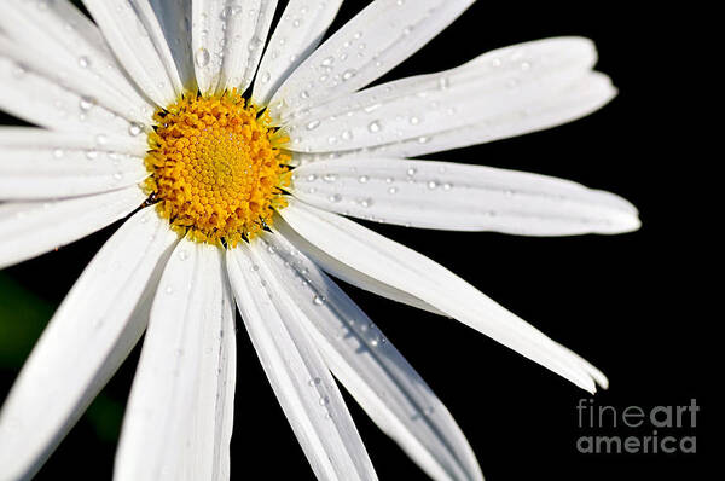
open gripper how much for the yellow disc floret? (Unit: centimetres) Return JSON. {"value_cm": 1.2}
What would the white petal at (459,197) measure tip to tip? (Unit: centimetres) Return JSON. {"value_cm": 2.6}
Width of the white petal at (459,197) please. (Unit: centimetres) Return JSON. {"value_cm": 0.5}
What's the distance from my viewpoint to the yellow disc floret? (Unit: centimetres) Return JSON. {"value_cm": 11.4}
What's the z-distance of the white petal at (459,197) from the camera? (Unit: centimetres) Return JSON. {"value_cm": 11.0}
